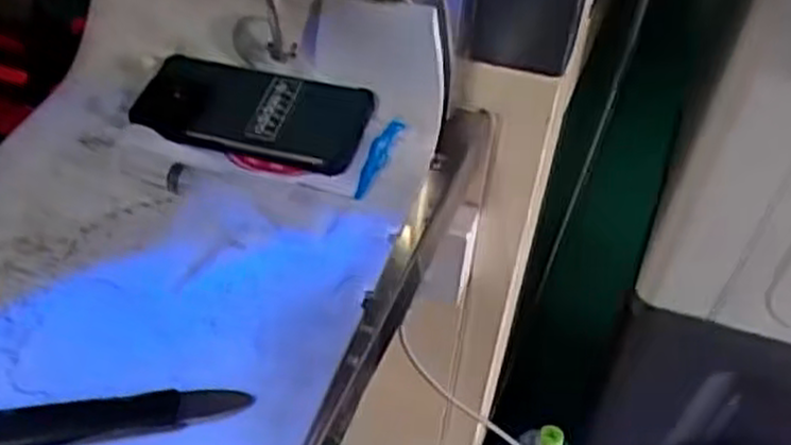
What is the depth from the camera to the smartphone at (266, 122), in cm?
59.1
